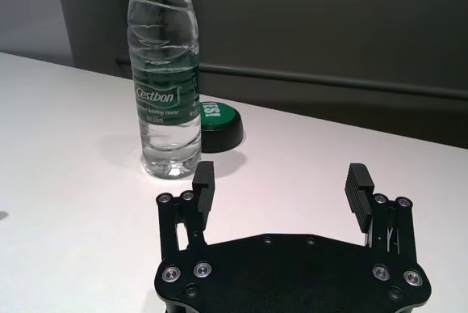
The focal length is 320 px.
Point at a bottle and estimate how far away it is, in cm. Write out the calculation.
Position in the image: (162, 23)
Edges: (131, 57), (198, 54)
Size in the image = sqrt((198 - 131)**2 + (57 - 54)**2) = 67 px
Real size ~ 5.6 cm
Distance from the camera = focal length * real size / size in the image = 320 * 5.6 / 67 = 26.7 cm
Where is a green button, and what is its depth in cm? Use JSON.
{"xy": [215, 114], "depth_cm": 38.8}
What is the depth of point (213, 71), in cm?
76.9
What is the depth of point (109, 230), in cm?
26.3
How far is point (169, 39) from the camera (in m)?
0.25
